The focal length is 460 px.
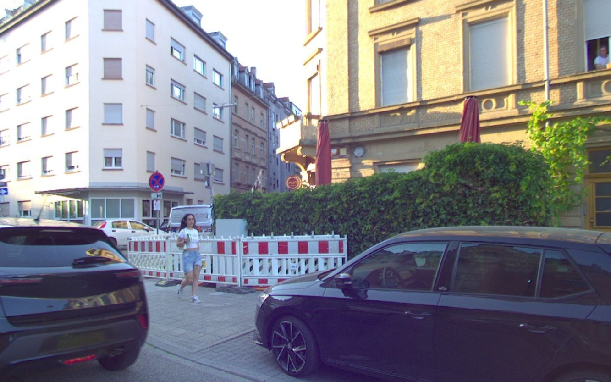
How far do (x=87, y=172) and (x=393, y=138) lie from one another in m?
19.7

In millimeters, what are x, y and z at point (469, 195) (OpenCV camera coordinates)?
(2695, 74, 8035)

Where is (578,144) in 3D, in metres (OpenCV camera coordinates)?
(7.08, -1.16, 13.10)

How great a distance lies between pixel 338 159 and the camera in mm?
17269

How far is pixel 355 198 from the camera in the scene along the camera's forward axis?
356 inches

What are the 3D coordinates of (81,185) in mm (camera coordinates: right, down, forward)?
(-14079, -328, 27288)

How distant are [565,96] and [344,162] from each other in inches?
269

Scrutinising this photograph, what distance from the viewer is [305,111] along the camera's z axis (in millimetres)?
19452

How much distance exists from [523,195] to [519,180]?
234 mm

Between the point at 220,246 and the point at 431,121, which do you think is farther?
the point at 431,121

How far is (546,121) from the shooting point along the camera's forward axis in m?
13.9

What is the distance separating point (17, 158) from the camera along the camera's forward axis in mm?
32441

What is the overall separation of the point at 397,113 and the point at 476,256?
42.7 feet

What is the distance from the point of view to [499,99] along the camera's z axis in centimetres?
1458

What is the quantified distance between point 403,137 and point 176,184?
823 inches

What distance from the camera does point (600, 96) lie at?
13252 mm

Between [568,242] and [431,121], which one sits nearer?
[568,242]

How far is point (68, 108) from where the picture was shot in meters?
28.5

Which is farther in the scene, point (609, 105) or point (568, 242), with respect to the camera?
point (609, 105)

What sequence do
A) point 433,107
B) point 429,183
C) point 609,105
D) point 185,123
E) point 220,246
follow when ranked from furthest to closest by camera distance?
point 185,123 → point 433,107 → point 609,105 → point 220,246 → point 429,183

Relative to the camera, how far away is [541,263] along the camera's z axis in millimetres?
3487

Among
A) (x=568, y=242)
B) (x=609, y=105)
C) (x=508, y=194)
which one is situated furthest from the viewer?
(x=609, y=105)

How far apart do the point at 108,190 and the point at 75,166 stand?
382cm
